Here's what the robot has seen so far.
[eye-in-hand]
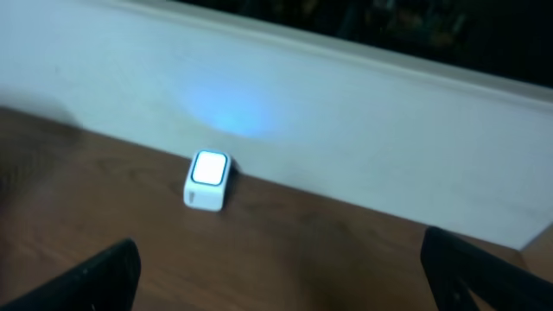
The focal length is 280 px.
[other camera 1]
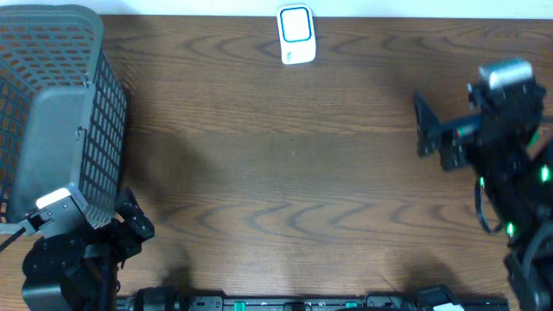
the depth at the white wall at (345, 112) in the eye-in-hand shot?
About 574 mm.
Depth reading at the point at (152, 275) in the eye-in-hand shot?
About 512 mm.
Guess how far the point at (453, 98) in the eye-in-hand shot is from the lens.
About 510 mm.
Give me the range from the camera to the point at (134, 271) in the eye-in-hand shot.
About 89 mm.
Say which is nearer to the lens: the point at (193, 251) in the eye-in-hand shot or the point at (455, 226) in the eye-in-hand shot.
The point at (193, 251) in the eye-in-hand shot.
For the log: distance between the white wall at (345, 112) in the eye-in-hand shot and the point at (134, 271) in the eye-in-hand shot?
About 535 mm.
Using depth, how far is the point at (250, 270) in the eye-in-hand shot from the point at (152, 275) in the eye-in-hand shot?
About 181 mm.
